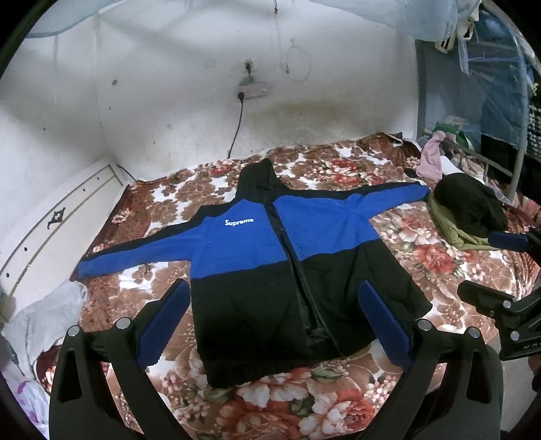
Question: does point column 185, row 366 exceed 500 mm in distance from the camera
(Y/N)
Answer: N

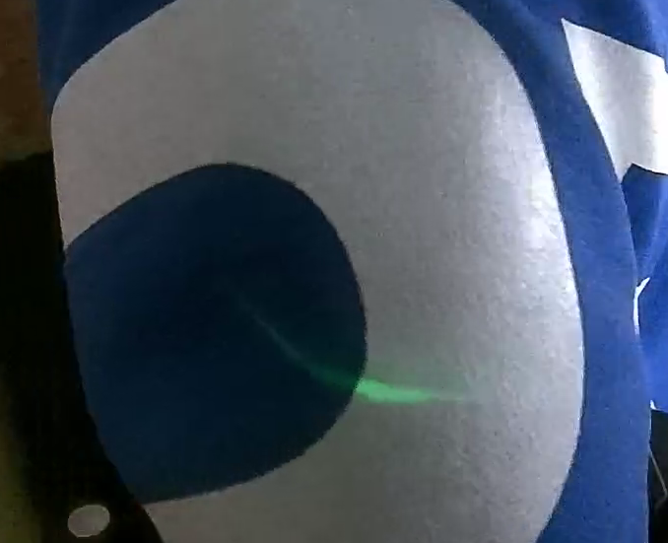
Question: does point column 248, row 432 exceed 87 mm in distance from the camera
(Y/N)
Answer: N

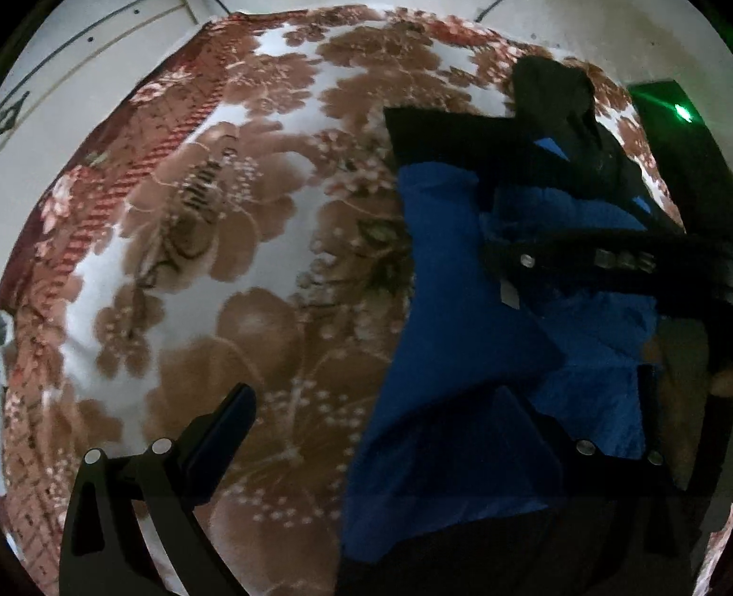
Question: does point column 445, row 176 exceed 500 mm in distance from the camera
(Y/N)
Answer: N

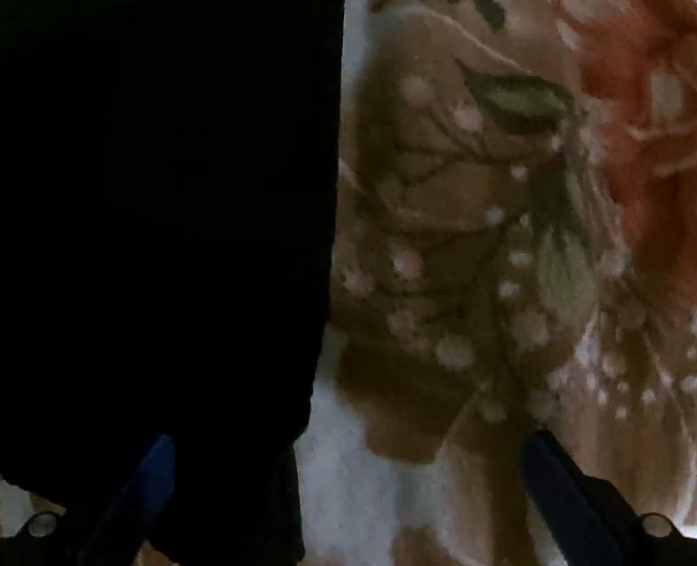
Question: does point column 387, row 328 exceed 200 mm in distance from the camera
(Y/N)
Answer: N

